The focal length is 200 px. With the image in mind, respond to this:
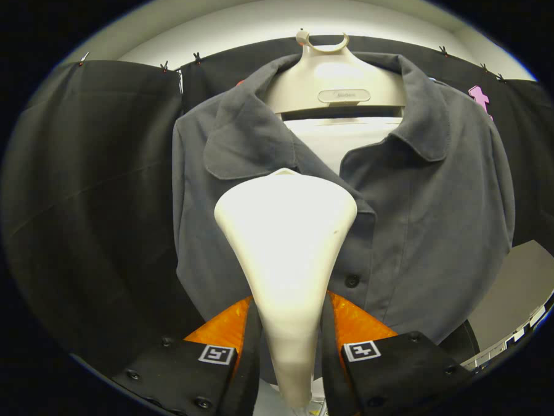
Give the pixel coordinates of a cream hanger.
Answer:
(330, 81)

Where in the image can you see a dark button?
[351, 281]

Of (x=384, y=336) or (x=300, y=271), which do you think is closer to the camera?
(x=384, y=336)

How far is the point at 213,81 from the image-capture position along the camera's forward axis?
632mm

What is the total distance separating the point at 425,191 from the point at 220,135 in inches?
7.97

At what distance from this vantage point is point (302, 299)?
0.349 ft

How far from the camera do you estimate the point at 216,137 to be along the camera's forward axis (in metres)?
0.177

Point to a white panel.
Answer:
(343, 140)

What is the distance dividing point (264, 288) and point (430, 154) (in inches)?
7.18

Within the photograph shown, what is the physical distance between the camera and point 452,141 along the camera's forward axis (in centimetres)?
12.1

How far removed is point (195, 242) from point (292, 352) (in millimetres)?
170

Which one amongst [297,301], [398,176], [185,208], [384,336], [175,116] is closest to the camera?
[384,336]

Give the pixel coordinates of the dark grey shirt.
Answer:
[420,229]

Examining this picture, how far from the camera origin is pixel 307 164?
15.1 cm

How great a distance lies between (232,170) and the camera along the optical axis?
0.175 m

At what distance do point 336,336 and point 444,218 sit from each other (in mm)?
157

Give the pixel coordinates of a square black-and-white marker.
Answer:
[362,351]

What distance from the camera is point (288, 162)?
15.5 centimetres

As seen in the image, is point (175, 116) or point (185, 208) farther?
point (175, 116)

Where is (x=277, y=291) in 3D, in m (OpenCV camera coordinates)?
(0.000, 0.057, 0.109)

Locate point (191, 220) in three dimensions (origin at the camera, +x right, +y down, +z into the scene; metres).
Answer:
(-0.099, 0.016, 0.214)

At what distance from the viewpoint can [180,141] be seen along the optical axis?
0.207m
